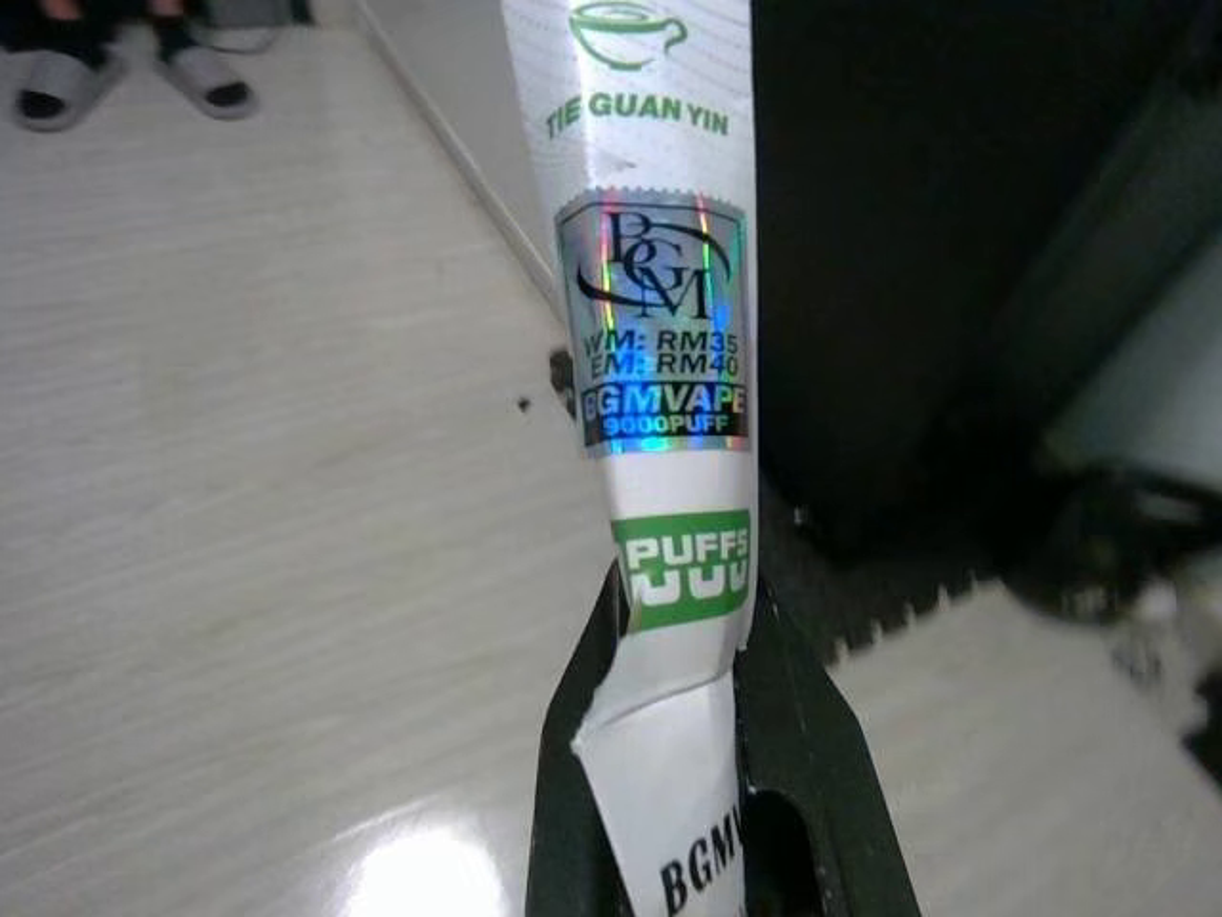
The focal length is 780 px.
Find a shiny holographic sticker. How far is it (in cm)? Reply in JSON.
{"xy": [652, 258], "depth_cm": 6.8}
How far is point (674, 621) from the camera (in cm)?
6.7
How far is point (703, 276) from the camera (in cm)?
6.9
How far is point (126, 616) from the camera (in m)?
0.886
